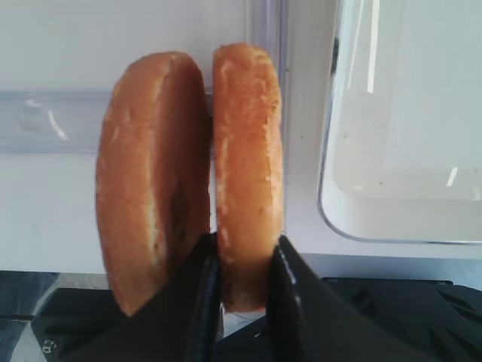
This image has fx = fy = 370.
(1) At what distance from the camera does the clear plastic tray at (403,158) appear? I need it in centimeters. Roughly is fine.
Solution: 19 cm
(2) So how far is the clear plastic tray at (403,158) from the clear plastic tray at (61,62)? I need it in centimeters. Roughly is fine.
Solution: 18 cm
